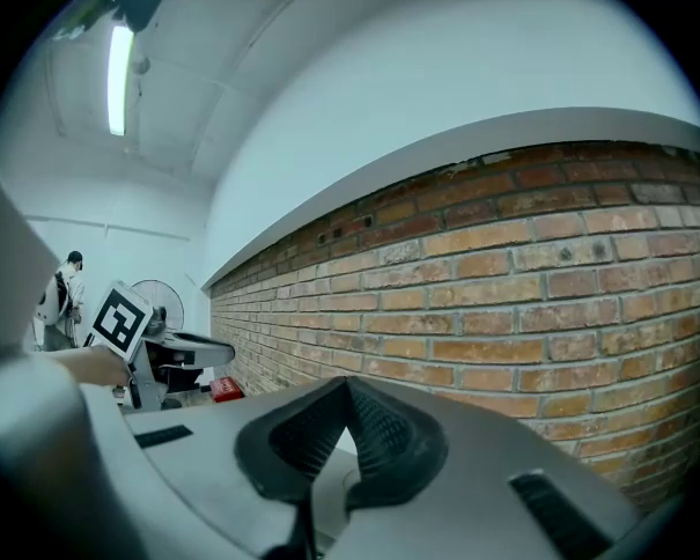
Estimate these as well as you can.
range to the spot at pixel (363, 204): 51 cm
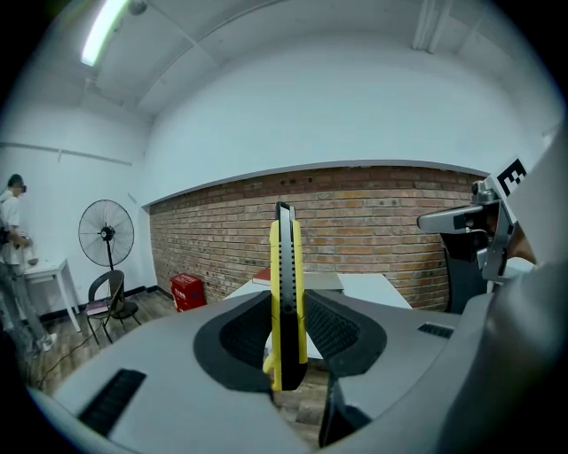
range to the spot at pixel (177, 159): 109 cm
